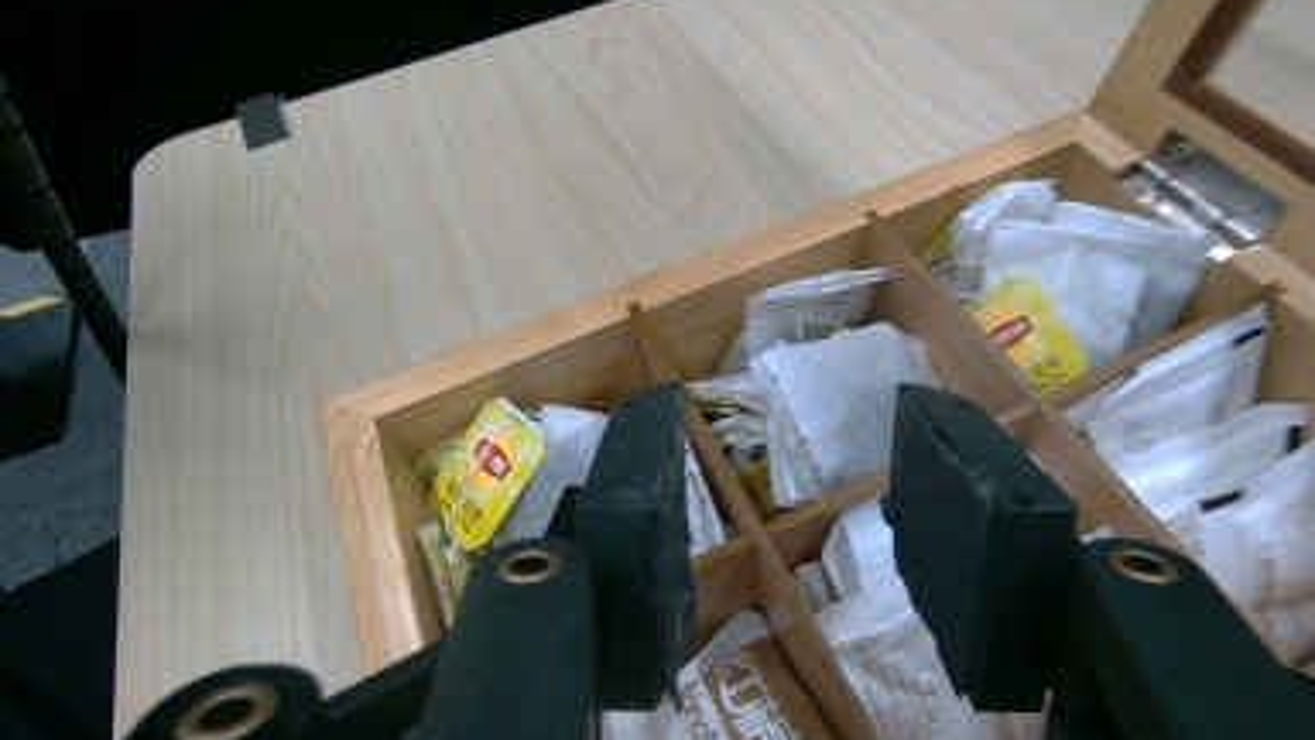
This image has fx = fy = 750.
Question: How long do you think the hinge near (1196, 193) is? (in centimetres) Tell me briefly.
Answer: In real life, the hinge near (1196, 193) is about 3.7 cm long.

